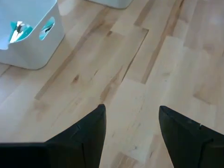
Query: In this picture, how far from the camera is the white bin seen at [13, 30]?
Result: 33.4 cm
Query: Need the left-right offset of the white bin seen at [13, 30] wrt the fingertips.
Result: Left 24.8 cm
Query: Vertically, in the tool's frame, how far is it from the tool tip's line to the white bin seen at [13, 30]?
Result: Up 5.7 cm
